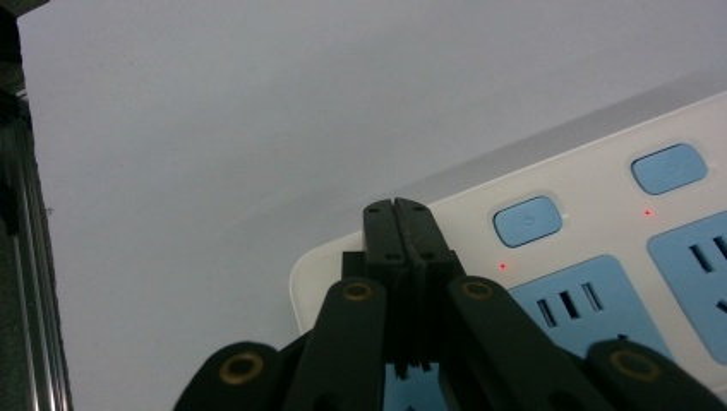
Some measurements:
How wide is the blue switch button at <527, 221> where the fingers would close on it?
12 mm
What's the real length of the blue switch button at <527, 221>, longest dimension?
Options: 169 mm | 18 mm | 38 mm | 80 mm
18 mm
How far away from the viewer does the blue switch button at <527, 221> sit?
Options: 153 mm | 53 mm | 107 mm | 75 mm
107 mm
